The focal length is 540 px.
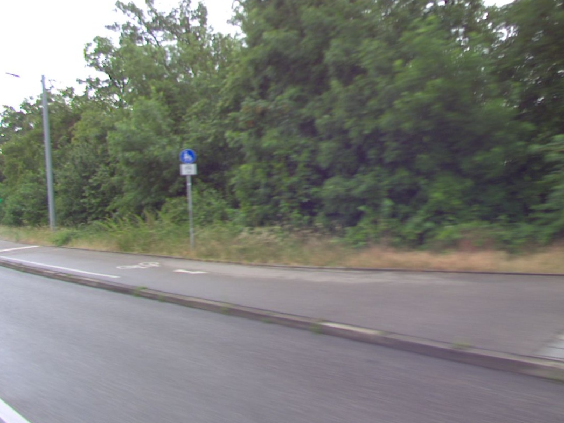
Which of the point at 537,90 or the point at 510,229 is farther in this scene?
the point at 537,90

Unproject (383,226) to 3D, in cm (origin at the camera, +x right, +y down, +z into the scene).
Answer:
(239, 34, 1238)

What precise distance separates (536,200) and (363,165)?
4501mm

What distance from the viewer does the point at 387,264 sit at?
10430mm

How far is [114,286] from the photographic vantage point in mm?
11298

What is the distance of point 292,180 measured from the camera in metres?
13.9

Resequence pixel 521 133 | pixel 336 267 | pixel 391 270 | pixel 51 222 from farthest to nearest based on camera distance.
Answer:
pixel 51 222 → pixel 521 133 → pixel 336 267 → pixel 391 270

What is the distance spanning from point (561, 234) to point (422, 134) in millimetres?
3734

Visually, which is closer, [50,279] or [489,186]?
[489,186]

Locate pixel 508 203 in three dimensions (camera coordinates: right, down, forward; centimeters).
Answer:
(595, -20, 1357)

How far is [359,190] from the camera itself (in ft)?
41.5

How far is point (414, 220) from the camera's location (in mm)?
12055

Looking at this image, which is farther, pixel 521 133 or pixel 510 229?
pixel 521 133

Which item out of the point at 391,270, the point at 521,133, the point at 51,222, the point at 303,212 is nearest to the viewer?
the point at 391,270

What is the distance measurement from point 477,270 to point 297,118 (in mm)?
7772

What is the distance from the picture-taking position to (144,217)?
21997 mm

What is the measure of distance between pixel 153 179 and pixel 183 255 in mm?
6217

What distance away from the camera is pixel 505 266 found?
911 centimetres

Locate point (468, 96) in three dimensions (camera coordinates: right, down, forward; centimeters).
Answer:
(427, -257, 1190)

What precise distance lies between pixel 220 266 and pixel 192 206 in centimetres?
695

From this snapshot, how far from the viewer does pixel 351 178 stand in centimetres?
1375

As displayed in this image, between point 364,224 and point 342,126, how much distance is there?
114 inches

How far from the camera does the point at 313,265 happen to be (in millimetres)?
11637
